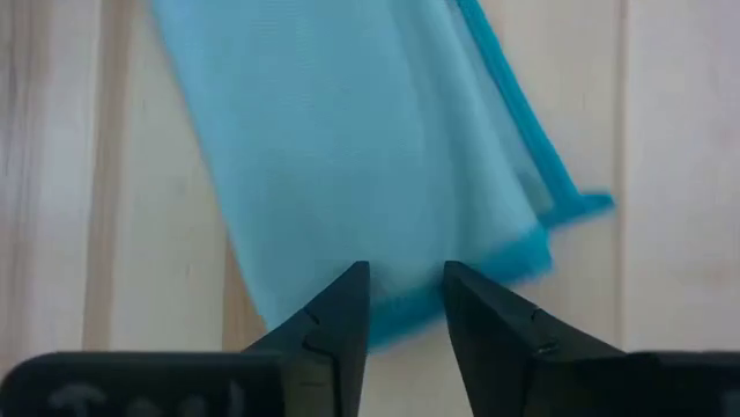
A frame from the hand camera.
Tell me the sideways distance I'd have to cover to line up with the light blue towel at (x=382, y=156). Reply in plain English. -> Measured left/right from the fingertips, the light blue towel at (x=382, y=156) sits 0.7 cm left.
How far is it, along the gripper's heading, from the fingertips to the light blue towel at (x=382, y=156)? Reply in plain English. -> Measured along the approach axis, the fingertips are short of the light blue towel at (x=382, y=156) by 2.3 cm.
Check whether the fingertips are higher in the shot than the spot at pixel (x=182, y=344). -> Yes.
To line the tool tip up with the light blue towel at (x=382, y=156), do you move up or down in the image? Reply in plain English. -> To face the light blue towel at (x=382, y=156) head-on, the arm should shift in its camera frame up.
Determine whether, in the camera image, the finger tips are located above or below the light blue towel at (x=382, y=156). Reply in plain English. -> The finger tips appear below the light blue towel at (x=382, y=156) in the camera image.
